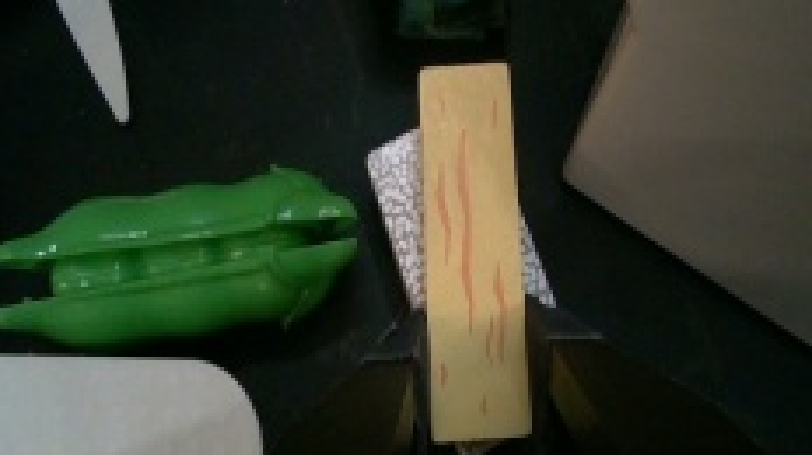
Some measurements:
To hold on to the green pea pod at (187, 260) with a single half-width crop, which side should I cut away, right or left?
right

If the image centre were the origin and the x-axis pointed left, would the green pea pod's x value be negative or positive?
positive

